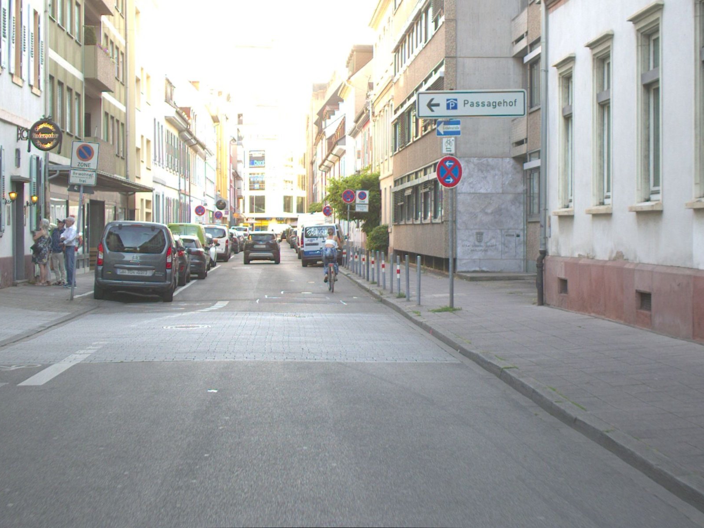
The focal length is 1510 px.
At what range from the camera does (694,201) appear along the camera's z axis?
19.1 m

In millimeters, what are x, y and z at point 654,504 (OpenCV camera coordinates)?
(1742, 1375, 8730)

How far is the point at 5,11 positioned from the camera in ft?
109

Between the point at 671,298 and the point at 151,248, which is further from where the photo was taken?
the point at 151,248

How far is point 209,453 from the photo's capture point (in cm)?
1031

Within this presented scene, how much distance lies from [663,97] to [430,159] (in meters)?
34.7

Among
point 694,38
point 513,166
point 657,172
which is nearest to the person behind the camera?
point 694,38

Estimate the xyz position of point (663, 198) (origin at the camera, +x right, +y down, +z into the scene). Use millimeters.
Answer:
(4372, -918, 21268)

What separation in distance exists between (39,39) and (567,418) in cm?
2771

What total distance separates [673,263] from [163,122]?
54.0 metres

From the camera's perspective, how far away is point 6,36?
34.0 m

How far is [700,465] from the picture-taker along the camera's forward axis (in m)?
9.79

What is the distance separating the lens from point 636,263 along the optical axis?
22111 mm

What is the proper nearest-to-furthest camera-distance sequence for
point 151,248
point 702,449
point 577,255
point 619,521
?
point 619,521 → point 702,449 → point 577,255 → point 151,248

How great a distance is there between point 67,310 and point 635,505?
21.4 metres

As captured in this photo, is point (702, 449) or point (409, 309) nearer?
point (702, 449)

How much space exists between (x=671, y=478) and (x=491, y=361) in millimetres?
8588

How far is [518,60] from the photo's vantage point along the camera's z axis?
152ft

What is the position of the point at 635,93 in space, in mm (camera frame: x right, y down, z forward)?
(4203, -2515, 22417)

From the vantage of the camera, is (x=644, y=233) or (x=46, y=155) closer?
(x=644, y=233)

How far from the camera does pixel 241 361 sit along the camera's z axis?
17689 mm

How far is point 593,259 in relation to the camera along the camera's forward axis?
25226 millimetres

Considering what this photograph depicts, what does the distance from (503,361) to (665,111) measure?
5799mm
